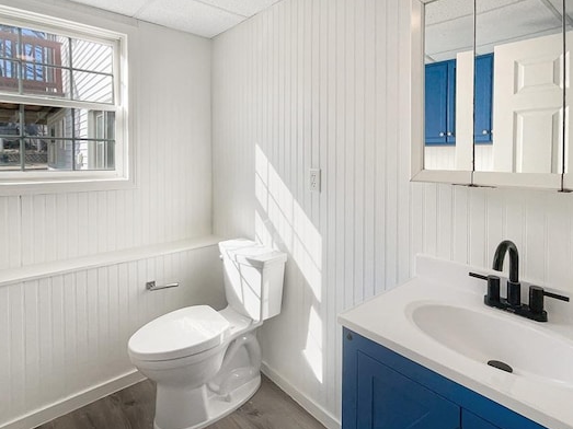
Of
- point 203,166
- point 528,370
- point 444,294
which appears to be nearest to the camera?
point 528,370

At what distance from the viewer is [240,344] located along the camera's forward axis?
7.05ft

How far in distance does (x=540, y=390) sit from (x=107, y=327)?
2025 mm

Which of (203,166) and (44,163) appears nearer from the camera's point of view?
(44,163)

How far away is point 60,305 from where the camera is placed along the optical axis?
6.31 ft

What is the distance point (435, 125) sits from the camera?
1391 millimetres

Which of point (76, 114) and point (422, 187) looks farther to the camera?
point (76, 114)

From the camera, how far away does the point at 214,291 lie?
2568 mm

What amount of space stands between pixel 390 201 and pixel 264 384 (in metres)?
1.38

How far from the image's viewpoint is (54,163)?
2153 millimetres

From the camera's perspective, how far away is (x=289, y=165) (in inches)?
82.5

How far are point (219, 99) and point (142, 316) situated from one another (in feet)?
5.00

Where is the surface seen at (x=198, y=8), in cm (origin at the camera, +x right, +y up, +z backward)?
(-50, 116, -217)

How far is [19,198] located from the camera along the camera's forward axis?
195cm

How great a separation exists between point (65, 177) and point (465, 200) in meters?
2.08

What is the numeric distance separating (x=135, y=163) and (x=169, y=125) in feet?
1.16

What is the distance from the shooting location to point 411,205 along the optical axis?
1.54m

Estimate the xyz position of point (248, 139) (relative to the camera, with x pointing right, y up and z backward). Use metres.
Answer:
(-0.24, 0.47, -2.41)

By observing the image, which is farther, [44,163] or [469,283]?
[44,163]

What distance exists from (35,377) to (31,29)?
6.06ft

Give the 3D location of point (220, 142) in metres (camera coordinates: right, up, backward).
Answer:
(-0.46, 0.50, -2.66)

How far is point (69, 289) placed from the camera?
6.38ft

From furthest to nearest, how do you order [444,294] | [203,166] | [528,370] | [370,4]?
[203,166], [370,4], [444,294], [528,370]
